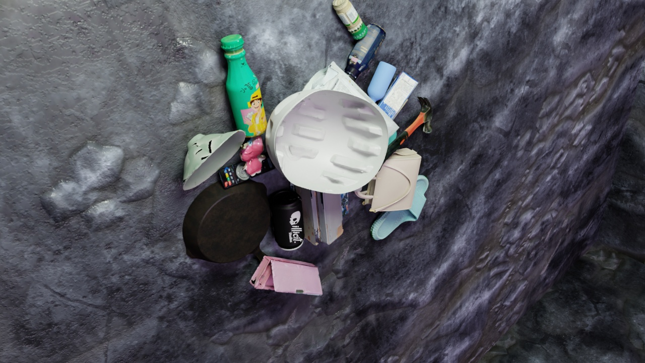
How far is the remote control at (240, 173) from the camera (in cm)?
108.0
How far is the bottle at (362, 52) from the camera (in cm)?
113.6
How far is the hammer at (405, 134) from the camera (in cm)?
132.0
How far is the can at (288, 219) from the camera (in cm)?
119.7
